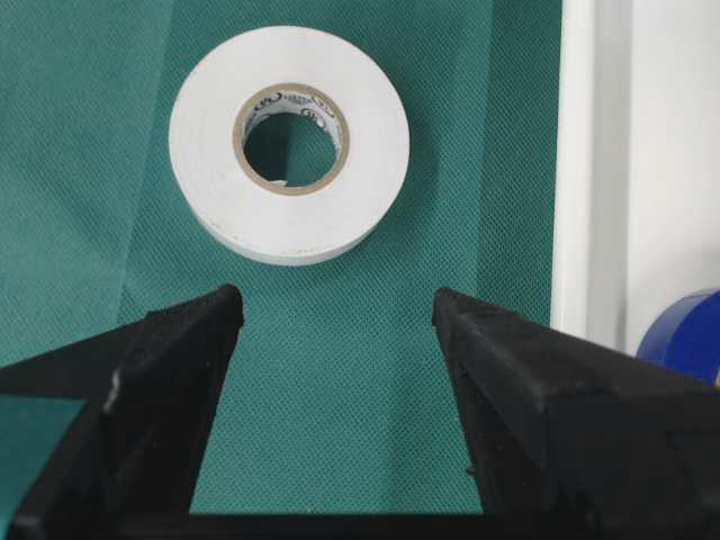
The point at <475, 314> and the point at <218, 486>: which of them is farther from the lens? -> The point at <218, 486>.
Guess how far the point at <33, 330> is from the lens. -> About 0.230 m.
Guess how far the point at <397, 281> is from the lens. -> About 0.245 m.
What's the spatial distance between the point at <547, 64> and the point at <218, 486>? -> About 0.184 m.
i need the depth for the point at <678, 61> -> About 0.263 m.
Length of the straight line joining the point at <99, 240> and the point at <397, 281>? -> About 0.098 m.
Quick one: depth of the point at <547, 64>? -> About 0.263 m.
